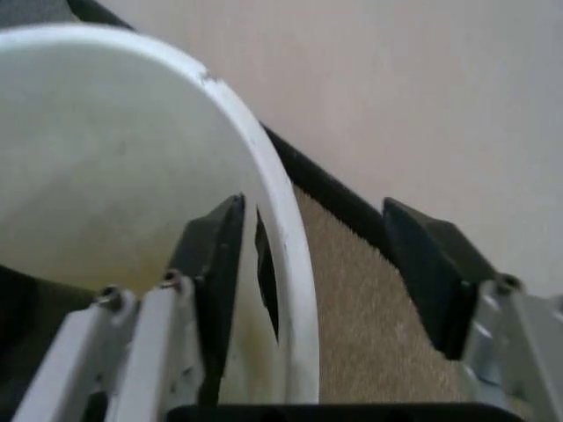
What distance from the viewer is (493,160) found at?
0.243 metres

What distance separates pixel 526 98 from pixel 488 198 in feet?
0.264

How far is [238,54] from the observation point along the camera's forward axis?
36.9cm

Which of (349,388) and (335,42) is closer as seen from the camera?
(335,42)

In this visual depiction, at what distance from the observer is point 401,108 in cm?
27.0

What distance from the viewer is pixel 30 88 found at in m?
0.151

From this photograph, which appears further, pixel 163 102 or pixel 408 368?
pixel 408 368

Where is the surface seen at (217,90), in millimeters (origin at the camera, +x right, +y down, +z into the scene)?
(-30, -45, 138)

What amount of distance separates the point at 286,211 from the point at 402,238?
0.158 feet

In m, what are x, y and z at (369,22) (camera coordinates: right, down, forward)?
(0.077, -0.124, 0.245)

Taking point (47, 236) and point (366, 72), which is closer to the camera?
point (47, 236)

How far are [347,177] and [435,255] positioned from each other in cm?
29.2

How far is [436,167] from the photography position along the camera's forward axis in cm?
28.1

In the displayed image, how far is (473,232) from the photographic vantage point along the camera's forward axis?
0.968 ft

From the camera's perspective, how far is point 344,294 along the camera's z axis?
39.6cm

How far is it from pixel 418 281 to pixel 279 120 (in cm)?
32.1

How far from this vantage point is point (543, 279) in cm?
27.4

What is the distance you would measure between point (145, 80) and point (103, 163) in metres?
0.061

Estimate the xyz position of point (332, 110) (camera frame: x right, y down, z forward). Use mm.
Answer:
(60, -88, 324)

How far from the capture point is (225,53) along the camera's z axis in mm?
384

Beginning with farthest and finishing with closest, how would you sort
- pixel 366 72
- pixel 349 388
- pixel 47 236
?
pixel 349 388, pixel 366 72, pixel 47 236

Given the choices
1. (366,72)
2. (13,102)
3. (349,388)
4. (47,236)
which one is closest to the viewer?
(13,102)

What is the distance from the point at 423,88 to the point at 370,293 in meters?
0.221
